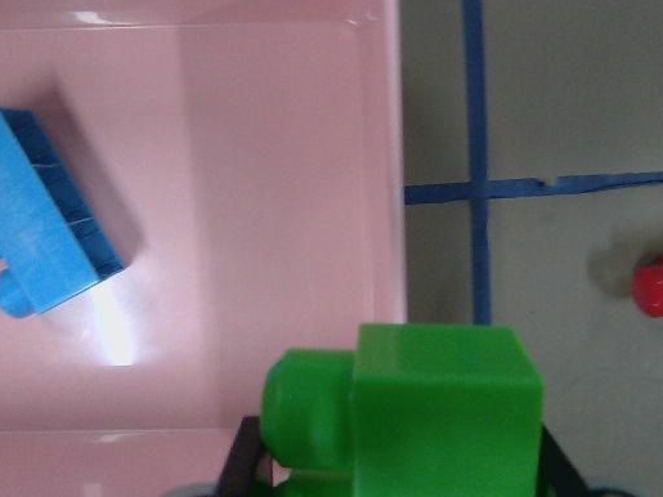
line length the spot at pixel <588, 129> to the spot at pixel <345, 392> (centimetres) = 24.3
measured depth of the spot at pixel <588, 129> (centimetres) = 31.0
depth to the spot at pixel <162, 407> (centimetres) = 34.0
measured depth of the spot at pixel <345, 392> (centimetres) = 12.9
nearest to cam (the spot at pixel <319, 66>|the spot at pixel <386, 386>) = spot at pixel <386, 386>
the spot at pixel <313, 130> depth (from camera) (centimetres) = 31.1
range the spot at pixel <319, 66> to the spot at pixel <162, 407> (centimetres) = 20.6
